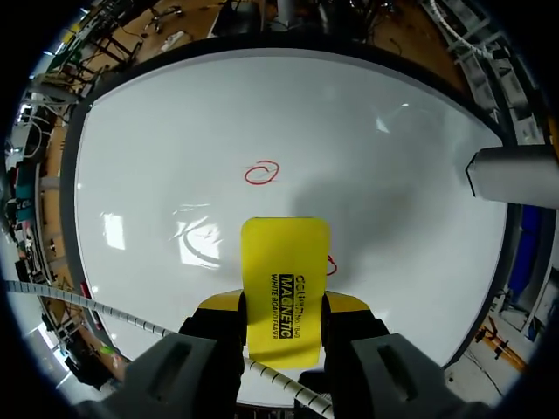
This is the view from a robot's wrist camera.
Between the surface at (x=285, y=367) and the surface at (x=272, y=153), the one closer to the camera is the surface at (x=285, y=367).
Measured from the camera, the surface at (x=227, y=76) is 15.6 centimetres away.
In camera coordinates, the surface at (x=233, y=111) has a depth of 16.2 centimetres.
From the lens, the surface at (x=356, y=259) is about 17.6 centimetres away.
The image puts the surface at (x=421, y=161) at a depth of 16.2 centimetres.
